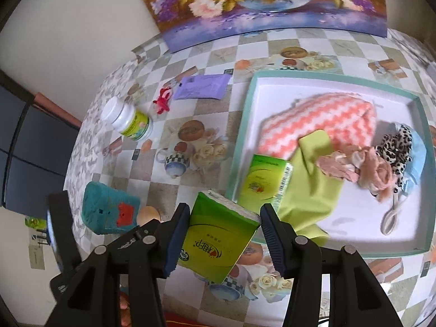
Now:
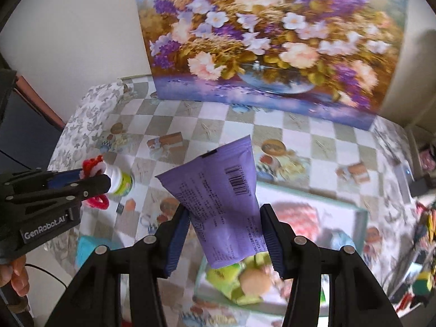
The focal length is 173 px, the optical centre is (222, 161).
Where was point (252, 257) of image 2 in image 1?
[301, 158]
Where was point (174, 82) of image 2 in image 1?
[182, 30]
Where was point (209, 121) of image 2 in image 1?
[222, 50]
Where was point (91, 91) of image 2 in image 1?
[108, 77]
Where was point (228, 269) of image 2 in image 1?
[268, 176]
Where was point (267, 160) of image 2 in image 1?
[290, 63]
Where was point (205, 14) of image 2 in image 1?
out of view
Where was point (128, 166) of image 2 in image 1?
[145, 111]
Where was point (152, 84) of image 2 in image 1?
[163, 44]
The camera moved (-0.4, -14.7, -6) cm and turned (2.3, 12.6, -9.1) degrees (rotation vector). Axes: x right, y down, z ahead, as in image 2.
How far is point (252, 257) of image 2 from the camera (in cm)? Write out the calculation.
In image 1: (301, 158)
Lens distortion: too large to triangulate
Estimated depth ≈ 25.9 cm
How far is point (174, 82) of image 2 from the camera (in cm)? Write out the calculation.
In image 1: (182, 30)
Lens distortion: too large to triangulate
Estimated depth ≈ 39.7 cm
